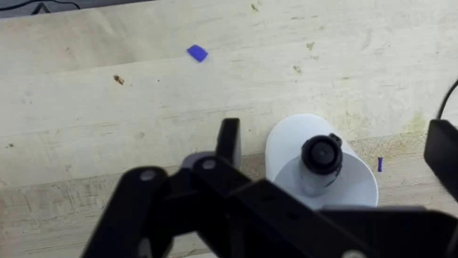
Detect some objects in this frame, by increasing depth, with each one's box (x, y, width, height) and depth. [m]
1. white plastic stand: [265, 114, 113, 95], 0.230 m
2. blue plastic piece: [187, 44, 21, 18], 0.273 m

